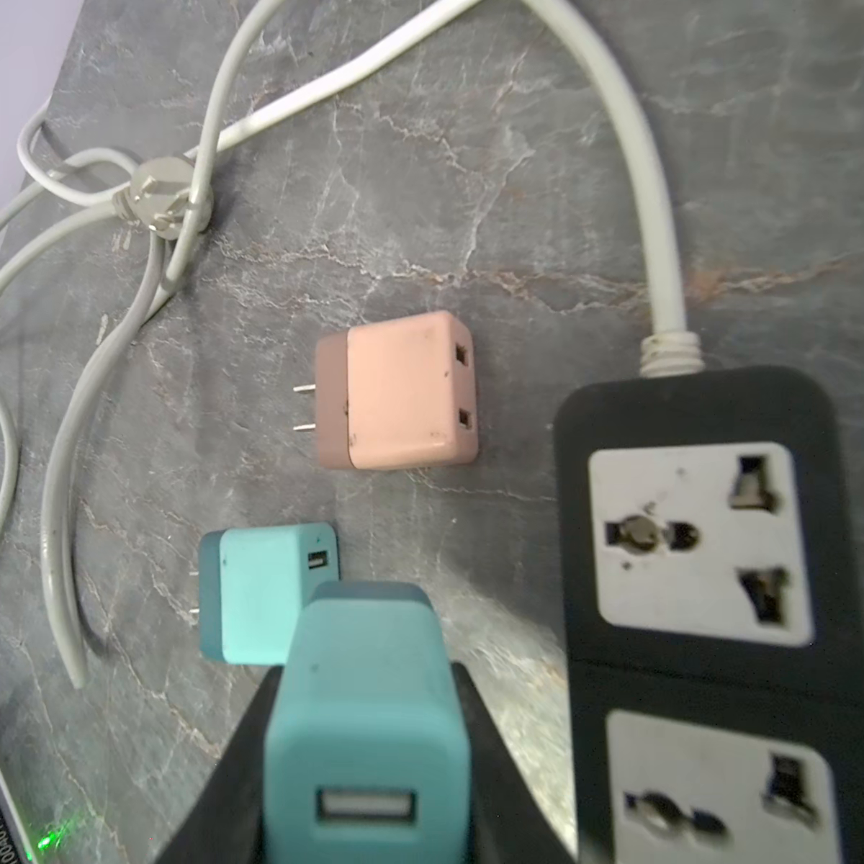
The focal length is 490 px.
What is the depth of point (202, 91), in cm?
25.2
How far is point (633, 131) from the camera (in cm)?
13.0
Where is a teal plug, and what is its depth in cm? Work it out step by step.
Pixel: (366, 745)
Endpoints: (269, 722), (464, 722)
Apparent size = 464 - 269 = 195 px
Actual size ~ 2.5 cm
Distance = focal length * actual size / apparent size = 490 * 2.5 / 195 = 6.3 cm
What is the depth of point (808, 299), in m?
0.11
